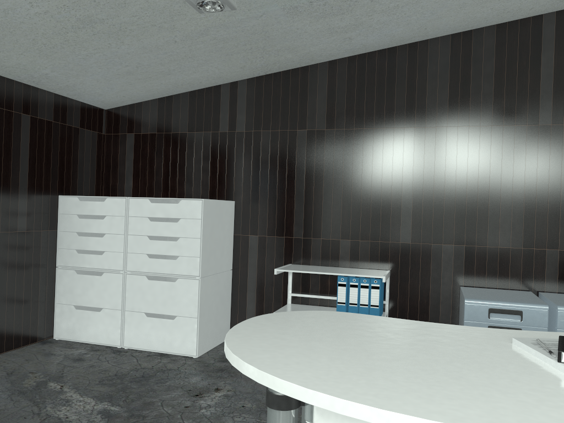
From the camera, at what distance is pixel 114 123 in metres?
4.50

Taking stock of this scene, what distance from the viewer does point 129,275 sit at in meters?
3.74

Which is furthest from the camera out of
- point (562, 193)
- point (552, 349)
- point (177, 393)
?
point (562, 193)

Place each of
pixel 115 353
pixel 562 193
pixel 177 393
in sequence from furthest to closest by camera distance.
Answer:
pixel 115 353
pixel 562 193
pixel 177 393

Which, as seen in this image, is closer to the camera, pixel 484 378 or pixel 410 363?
pixel 484 378

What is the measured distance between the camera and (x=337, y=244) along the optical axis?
152 inches

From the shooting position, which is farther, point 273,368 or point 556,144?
point 556,144

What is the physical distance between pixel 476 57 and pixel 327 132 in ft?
3.99

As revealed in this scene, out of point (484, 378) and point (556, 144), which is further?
point (556, 144)

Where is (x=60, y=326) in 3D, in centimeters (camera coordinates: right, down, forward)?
(-179, 93, 394)

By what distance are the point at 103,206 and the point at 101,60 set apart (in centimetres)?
110

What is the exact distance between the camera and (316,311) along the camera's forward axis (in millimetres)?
1756

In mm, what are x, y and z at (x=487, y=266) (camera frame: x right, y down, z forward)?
(1486, 397, 3537)

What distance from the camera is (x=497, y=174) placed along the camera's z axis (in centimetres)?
352

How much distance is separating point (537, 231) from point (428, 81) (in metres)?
1.34

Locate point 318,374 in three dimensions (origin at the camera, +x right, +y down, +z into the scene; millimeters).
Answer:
(81, 361, 1084)

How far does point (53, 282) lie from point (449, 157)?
3.28m

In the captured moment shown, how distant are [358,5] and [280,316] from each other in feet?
7.15

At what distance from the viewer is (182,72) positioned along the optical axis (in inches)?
150

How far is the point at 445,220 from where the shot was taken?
3.62 meters

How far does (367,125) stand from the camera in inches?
150

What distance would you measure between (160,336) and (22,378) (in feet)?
3.08

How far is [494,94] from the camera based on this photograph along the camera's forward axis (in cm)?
355
